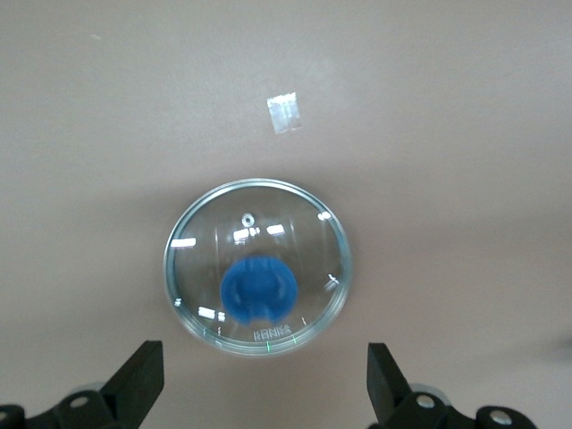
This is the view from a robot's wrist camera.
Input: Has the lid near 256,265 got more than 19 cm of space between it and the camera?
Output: Yep.
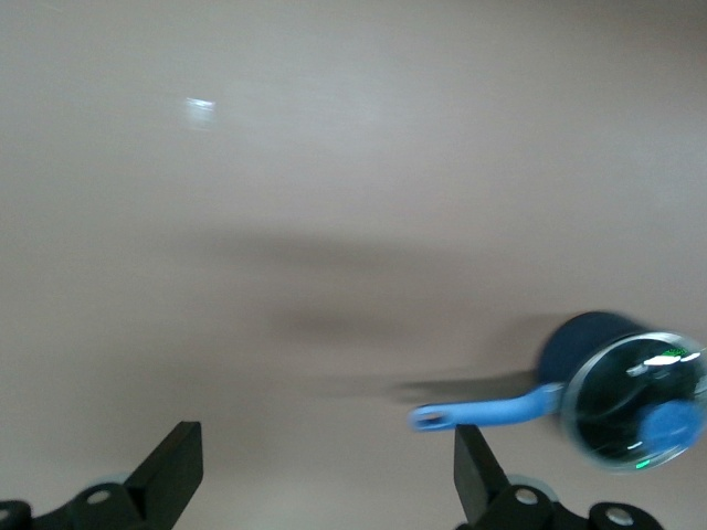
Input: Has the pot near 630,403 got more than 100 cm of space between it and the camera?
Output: Nope.
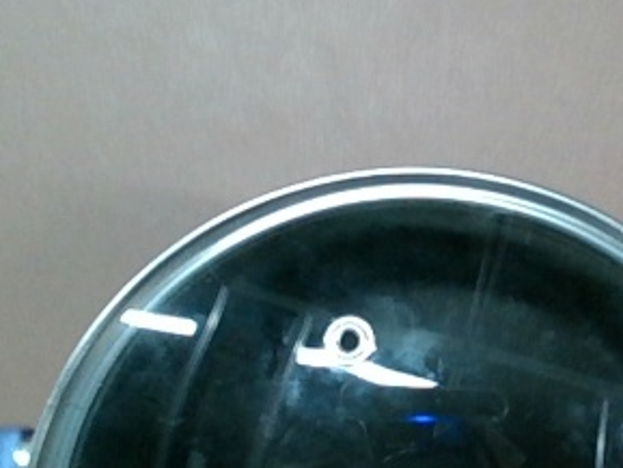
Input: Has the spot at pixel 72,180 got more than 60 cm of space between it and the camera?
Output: Nope.
